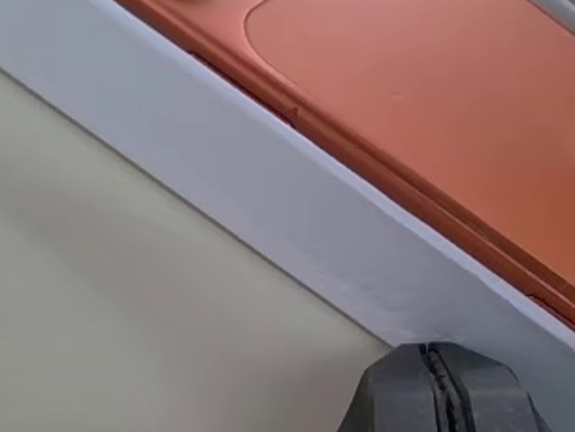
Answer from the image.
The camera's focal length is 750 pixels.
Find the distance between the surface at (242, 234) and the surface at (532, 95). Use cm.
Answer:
5.6
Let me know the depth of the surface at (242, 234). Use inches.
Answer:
4.2
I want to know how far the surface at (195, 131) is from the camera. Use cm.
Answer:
10.1
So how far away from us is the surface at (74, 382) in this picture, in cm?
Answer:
8.7
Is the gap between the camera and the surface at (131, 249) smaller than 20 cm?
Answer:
yes
